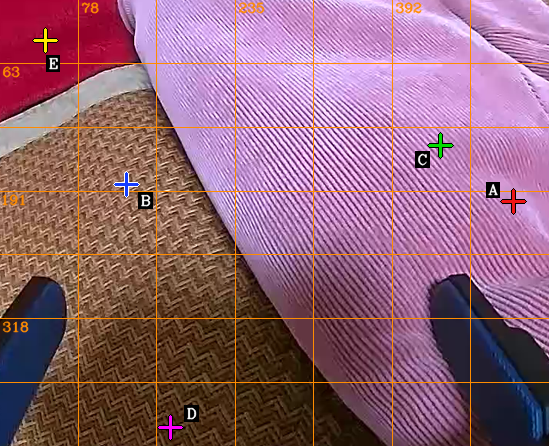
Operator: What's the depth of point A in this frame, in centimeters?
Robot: 11.6 centimeters
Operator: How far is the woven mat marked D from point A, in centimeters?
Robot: 13.4 centimeters
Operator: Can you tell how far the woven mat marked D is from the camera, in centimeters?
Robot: 15.6 centimeters
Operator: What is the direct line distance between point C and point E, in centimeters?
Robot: 30.2 centimeters
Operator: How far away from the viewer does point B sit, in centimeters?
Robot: 23.7 centimeters
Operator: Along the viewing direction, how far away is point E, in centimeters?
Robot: 30.1 centimeters
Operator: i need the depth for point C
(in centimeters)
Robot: 12.2 centimeters
